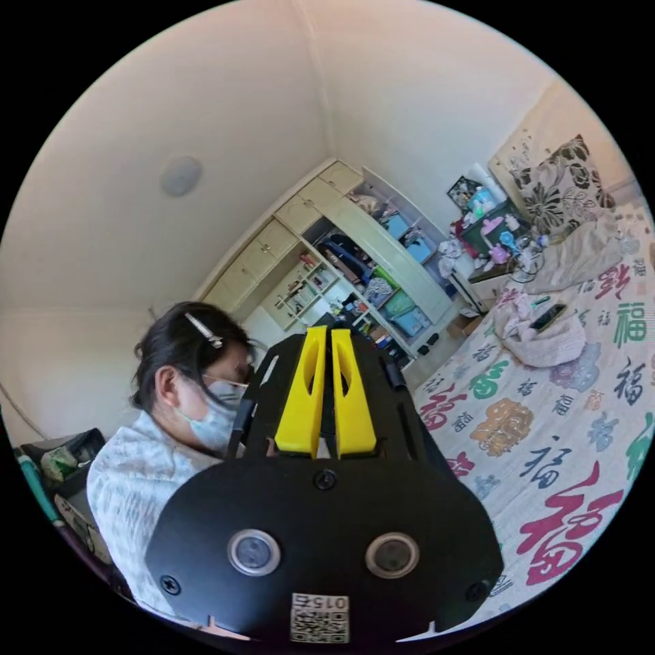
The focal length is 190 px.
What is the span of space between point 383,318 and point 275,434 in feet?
7.141

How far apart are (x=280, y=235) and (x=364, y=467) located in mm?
2634

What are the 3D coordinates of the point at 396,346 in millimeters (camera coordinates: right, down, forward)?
(778, 147, 2118)

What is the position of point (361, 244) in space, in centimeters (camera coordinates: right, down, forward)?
(36.8, -102.3, 203.8)

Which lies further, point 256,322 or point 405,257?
point 256,322

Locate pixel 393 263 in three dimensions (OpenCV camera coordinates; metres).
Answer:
(0.725, -0.793, 2.007)

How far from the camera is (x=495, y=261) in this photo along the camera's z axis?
92.0 centimetres

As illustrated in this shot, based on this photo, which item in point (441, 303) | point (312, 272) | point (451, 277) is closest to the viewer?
point (451, 277)

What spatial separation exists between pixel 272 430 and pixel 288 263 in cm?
266.8

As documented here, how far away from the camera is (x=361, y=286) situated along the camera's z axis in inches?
86.56

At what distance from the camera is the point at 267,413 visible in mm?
67

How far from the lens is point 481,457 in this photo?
303 millimetres

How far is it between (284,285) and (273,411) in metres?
2.804

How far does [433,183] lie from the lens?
1.231 metres

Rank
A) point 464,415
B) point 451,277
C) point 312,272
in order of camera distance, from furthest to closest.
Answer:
point 312,272
point 451,277
point 464,415

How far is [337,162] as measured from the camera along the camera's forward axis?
1.920 metres

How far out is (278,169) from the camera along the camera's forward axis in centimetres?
166.0

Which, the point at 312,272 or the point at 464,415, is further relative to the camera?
the point at 312,272

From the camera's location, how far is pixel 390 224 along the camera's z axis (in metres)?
2.079

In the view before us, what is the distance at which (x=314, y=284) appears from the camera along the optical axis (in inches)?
102.00

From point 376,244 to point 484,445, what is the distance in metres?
2.126

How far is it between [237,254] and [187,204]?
1079mm
